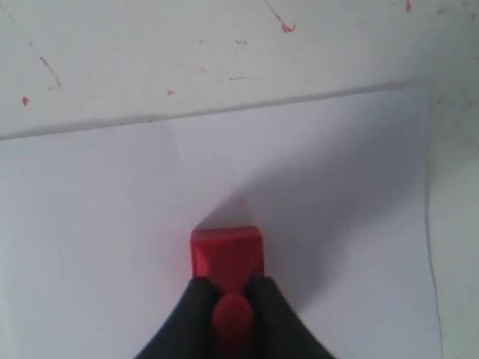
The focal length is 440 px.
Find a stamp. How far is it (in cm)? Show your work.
Position in the image: (224, 253)
Edges: (192, 263), (264, 258)
Size in the image = √((264 − 192)² + (263 − 258)²) = 72 px
Physical size ≈ 1.9 cm
Distance from the camera = focal length × physical size ÷ size in the image = 440 × 1.9 ÷ 72 = 11.6 cm
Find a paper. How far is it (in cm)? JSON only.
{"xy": [94, 230], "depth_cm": 12.6}
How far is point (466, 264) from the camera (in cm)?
13.5
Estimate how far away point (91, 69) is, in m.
0.12
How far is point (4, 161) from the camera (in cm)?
12.2
